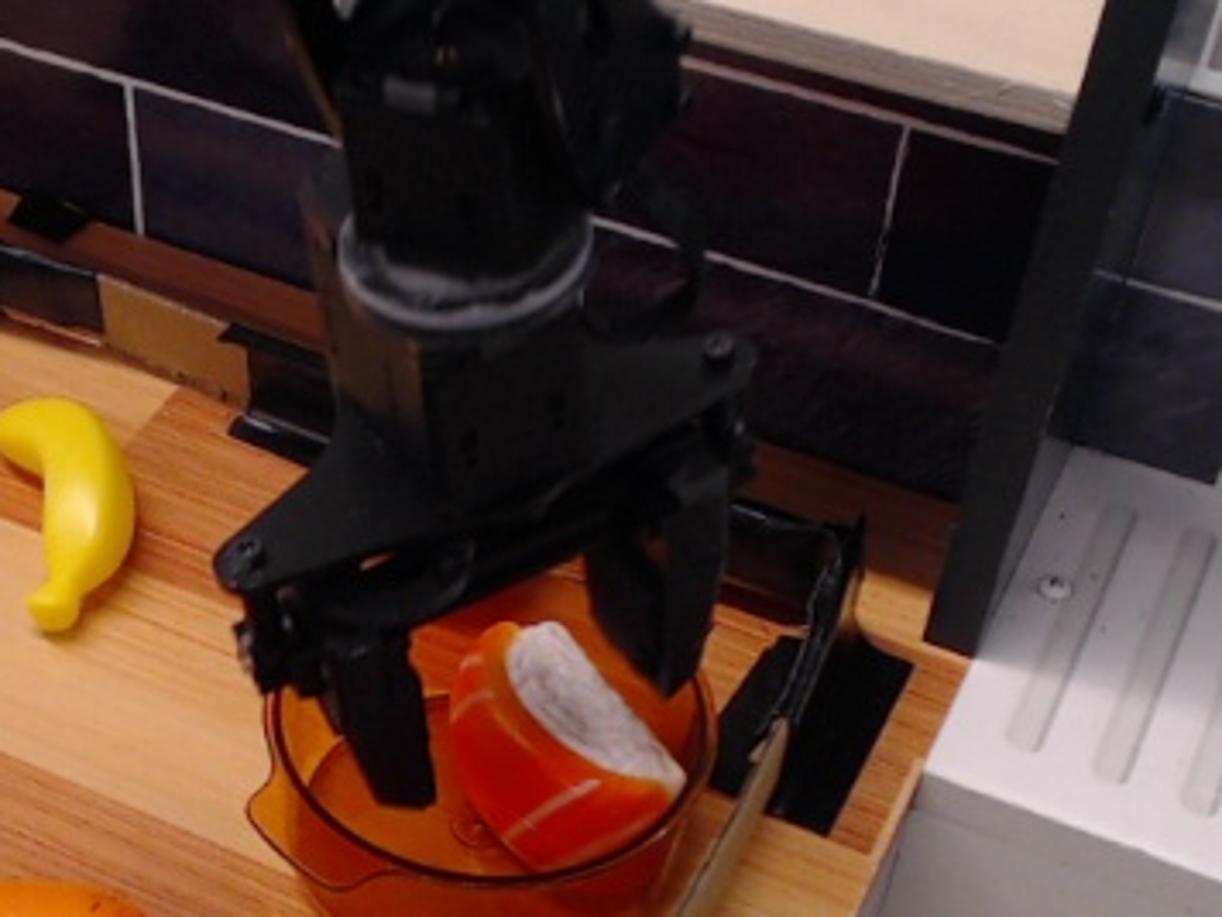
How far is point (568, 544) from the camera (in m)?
0.37
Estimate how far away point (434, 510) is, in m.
0.35
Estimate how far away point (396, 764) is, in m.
0.38
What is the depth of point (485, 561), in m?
0.37
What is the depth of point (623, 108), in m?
0.30
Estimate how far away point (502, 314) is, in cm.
31.2
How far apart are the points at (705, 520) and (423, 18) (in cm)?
11.0
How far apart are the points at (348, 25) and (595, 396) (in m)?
0.08
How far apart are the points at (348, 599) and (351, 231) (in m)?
0.06
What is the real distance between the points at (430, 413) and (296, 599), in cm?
4.3
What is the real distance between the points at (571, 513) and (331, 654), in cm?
5.3
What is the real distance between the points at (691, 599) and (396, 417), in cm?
7.3
